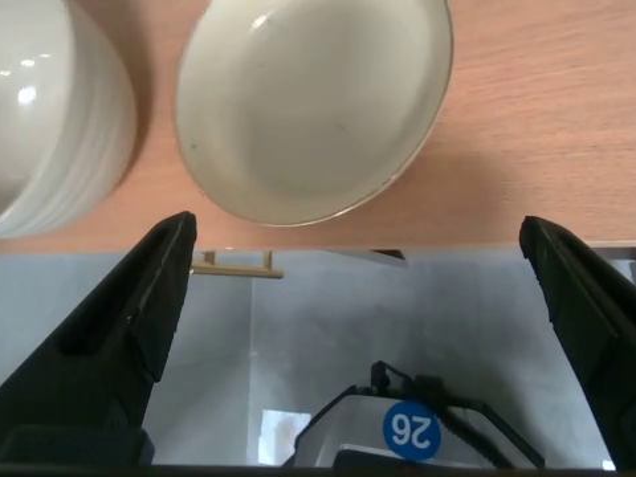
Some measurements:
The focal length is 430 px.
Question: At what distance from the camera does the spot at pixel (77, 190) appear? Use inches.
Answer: 9.6

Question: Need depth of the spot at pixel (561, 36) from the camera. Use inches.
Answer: 7.8

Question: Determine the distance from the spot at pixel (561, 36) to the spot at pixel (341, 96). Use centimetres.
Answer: 11.1

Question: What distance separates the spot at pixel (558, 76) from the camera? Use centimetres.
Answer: 19.6

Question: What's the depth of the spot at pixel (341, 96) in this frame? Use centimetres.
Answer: 24.1

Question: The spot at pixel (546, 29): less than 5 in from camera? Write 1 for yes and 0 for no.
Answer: 0

